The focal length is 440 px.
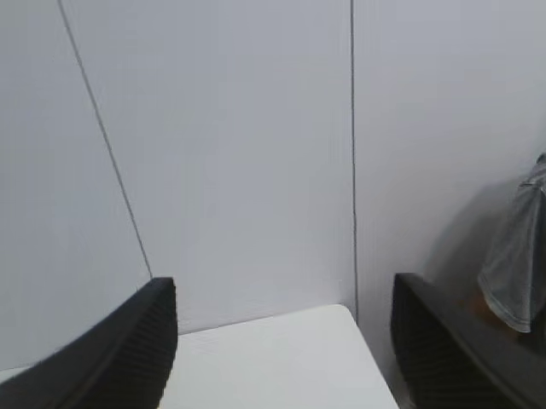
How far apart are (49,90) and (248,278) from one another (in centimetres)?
37.8

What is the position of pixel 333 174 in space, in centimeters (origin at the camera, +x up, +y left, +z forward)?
(2.9, -8.2, 62.6)

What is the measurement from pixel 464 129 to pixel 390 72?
0.501 feet

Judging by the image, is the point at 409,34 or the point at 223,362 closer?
the point at 409,34

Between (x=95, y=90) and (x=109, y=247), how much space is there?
0.225 metres

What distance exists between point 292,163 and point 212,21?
0.686 ft

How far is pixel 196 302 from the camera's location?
0.692 m

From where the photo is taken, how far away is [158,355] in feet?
0.344

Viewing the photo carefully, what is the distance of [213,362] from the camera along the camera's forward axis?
0.690 metres

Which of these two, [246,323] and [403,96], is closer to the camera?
[403,96]

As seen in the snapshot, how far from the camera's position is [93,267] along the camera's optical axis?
2.066 feet

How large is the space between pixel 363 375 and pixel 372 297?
0.149 meters

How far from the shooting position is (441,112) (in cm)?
61.0

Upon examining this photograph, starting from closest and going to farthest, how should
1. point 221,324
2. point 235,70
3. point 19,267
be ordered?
point 235,70 → point 19,267 → point 221,324

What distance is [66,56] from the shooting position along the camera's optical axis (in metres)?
0.492

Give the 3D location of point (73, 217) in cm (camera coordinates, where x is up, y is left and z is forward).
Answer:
(-3.1, 27.0, 58.8)

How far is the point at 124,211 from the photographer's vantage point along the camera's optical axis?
598 mm

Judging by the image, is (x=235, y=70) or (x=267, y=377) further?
(x=267, y=377)

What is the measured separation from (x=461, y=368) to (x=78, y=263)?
0.629 meters

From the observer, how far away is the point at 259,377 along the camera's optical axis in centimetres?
65.8

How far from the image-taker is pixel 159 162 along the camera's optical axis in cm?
57.0

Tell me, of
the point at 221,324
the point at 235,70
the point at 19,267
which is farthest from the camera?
the point at 221,324

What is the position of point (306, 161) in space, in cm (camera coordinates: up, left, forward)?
(4.6, -4.3, 60.8)
